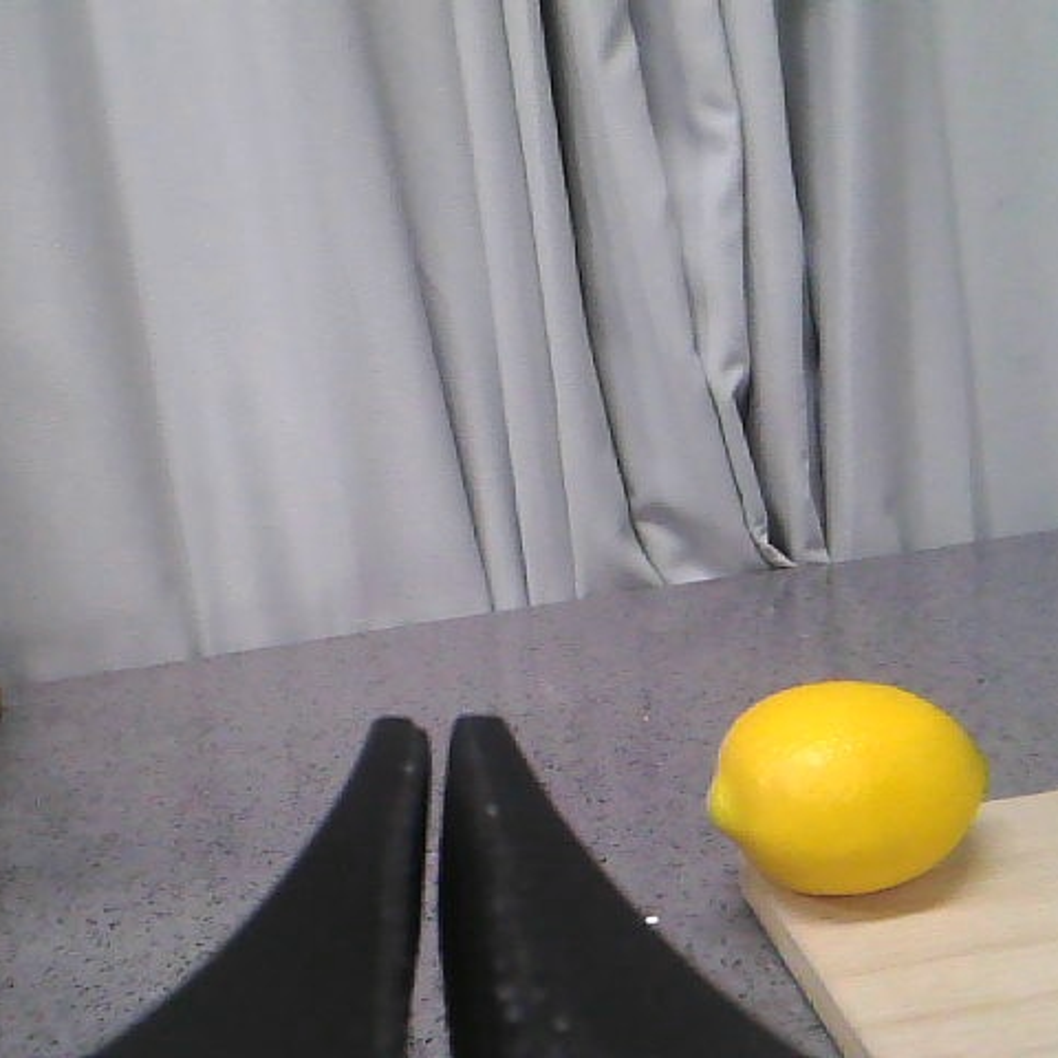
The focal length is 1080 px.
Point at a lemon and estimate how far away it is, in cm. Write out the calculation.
Location: (847, 785)
Edges: (710, 789), (986, 789)
Size in the image = 986 - 710 = 276 px
Actual size ≈ 8.6 cm
Depth = focal length · actual size / size in the image = 1080 · 8.6 / 276 = 33.7 cm
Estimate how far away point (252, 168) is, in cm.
67.5
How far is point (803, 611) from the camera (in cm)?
66.2
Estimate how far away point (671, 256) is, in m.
0.68
